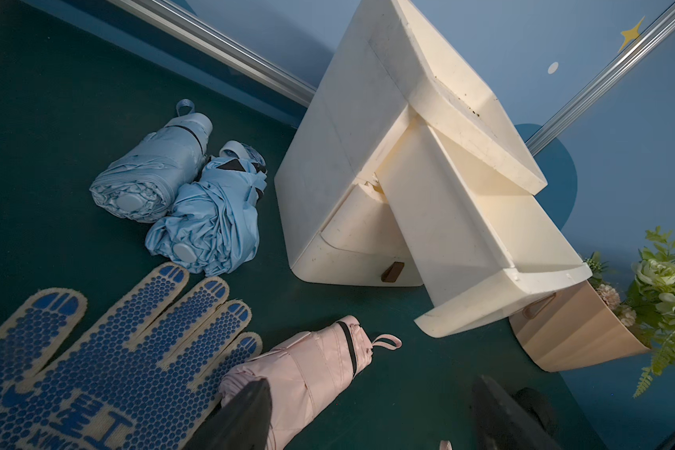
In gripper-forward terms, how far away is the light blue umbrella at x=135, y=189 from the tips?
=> about 0.154 m
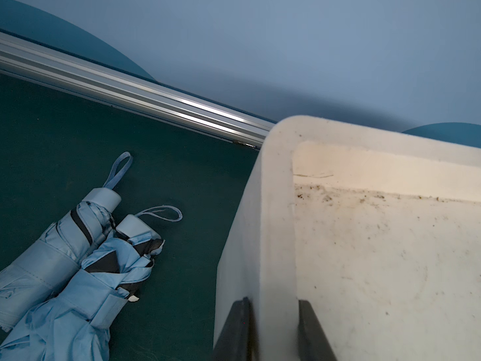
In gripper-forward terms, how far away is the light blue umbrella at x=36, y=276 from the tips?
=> about 0.100 m
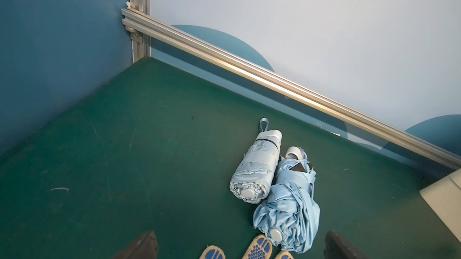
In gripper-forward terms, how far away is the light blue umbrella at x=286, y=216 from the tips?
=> about 0.104 m
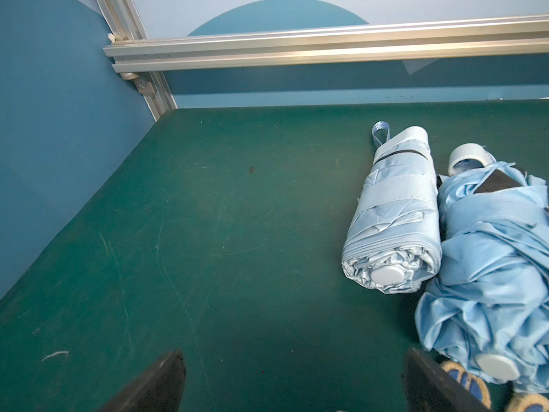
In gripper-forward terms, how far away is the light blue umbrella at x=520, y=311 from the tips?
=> about 0.015 m
